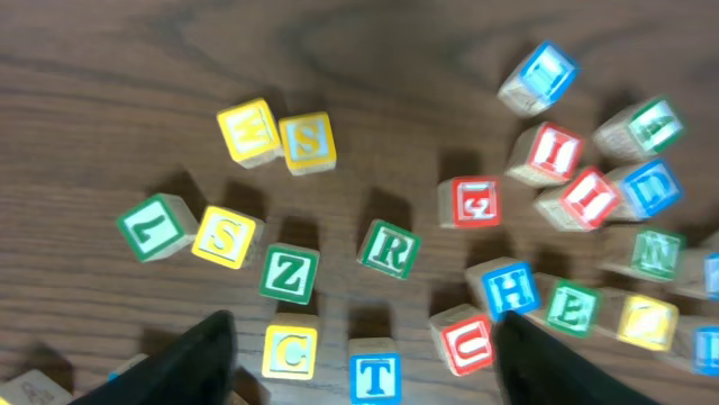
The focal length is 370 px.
When passing the green block at pixel (290, 262) over to the yellow cube at pixel (649, 315), does the object travel leftward in the photo?
Answer: No
Which of the green block at pixel (290, 262) or the yellow cube at pixel (649, 315) would come nearer the other if slid rightward in the camera's view?
Answer: The green block
